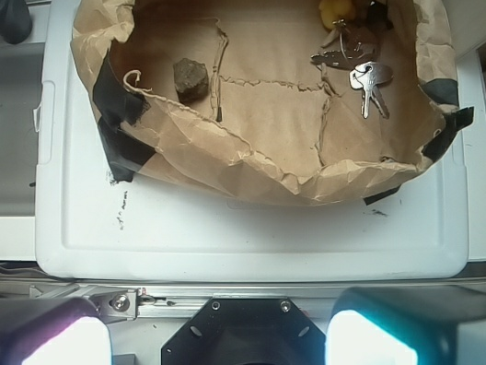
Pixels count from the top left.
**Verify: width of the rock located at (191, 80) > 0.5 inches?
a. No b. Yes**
b.

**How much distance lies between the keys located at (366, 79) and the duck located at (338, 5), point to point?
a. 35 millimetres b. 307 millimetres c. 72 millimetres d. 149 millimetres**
c.

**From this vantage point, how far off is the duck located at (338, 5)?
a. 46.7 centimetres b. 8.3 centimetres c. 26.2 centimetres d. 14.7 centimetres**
c.

